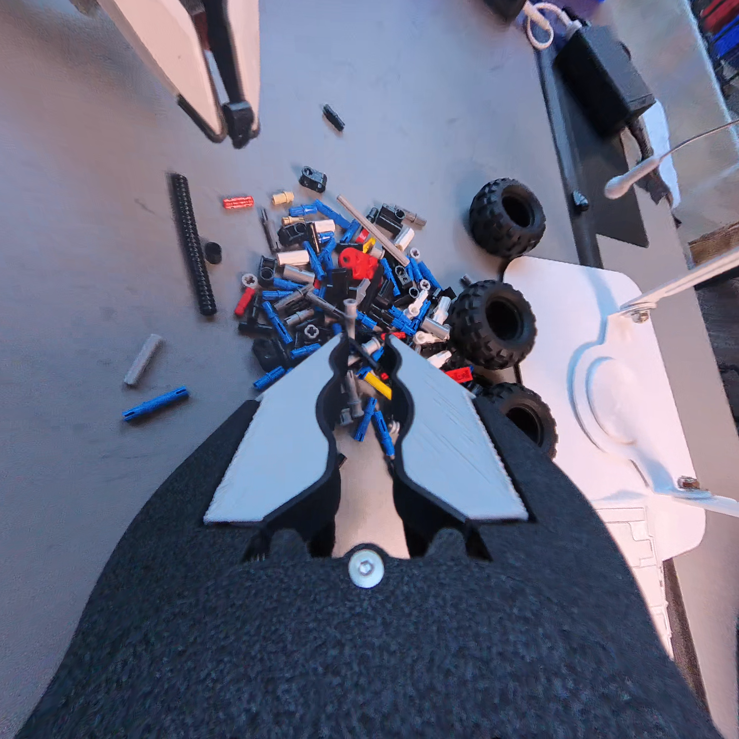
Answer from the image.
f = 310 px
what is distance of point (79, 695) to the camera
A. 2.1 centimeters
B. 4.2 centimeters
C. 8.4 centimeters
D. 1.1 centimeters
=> B
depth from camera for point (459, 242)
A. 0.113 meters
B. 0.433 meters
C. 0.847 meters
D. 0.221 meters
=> D
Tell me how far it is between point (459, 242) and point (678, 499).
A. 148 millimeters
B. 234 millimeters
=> B
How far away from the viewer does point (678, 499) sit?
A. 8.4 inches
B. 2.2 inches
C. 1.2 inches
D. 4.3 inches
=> A
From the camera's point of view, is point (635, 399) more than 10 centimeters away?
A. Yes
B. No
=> A
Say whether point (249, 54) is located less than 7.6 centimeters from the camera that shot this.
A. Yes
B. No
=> B
